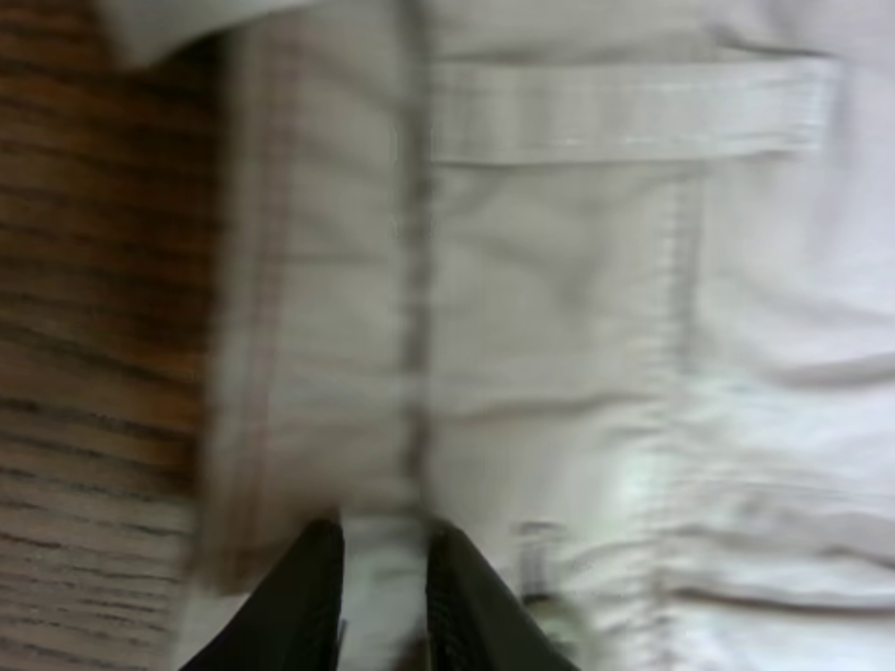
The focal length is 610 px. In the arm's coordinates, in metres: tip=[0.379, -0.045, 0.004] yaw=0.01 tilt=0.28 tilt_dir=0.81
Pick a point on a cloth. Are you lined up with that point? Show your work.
Cloth: at (605, 314)
Going straight down, the gripper lands at: (378, 532)
Gap right in the image: about 0.034 m
Gap up in the image: about 0.037 m
Image right, in the arm's axes = (cos(yaw), sin(yaw)) = (cos(0.01), sin(0.01)) = (1.000, 0.010)
Image up, in the arm's axes = (-sin(yaw), cos(yaw)) = (-0.010, 1.000)
Move = gap right * image right + gap up * image up = 0.034 * (1.000, 0.010) + 0.037 * (-0.010, 1.000) = (0.034, 0.037) m
Goal = tip + move = (0.379, -0.045) + (0.034, 0.037) = (0.413, -0.008) m
Length of the move = sqrt(0.034^2 + 0.037^2) = 0.050 m
Lined up (within 0.02 m)? 0.050 >= 0.02, so no
